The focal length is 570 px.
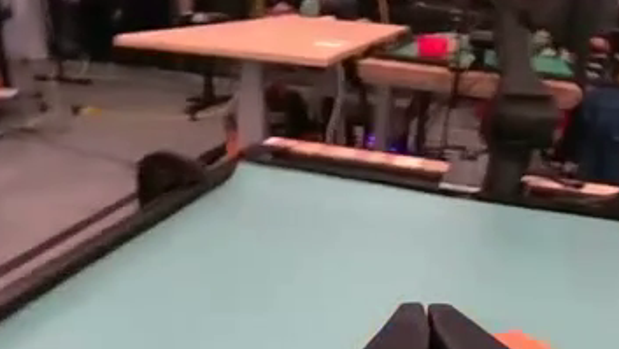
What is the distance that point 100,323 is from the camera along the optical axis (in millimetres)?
501

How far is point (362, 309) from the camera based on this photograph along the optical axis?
1.733ft

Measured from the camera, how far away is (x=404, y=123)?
2370mm

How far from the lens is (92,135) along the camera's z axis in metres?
4.098

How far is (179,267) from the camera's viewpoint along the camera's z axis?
60.0 centimetres

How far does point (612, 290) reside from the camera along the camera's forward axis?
56.6cm

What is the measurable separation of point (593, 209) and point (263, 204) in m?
0.458

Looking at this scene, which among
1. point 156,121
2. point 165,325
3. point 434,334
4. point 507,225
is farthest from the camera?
point 156,121

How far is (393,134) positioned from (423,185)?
156.7cm

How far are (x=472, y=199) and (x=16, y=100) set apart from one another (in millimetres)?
4120

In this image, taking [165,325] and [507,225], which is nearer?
[165,325]

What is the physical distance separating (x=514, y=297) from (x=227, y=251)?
0.314 m

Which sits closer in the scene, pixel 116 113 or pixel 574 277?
pixel 574 277

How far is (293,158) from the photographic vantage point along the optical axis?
0.908 metres

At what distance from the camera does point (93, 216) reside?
276.4 cm

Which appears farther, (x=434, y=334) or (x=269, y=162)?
(x=269, y=162)

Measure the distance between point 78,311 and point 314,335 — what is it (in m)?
0.212

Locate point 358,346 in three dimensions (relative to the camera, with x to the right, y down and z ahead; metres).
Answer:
(0.042, 0.147, 0.472)

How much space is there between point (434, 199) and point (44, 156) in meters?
3.397

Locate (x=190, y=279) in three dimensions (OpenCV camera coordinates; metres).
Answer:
(-0.118, 0.106, 0.576)

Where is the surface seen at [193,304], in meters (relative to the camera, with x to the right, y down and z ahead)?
(-0.106, 0.121, 0.533)

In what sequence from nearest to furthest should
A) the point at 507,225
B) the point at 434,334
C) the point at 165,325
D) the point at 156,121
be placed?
the point at 434,334
the point at 165,325
the point at 507,225
the point at 156,121

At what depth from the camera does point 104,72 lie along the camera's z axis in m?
5.114
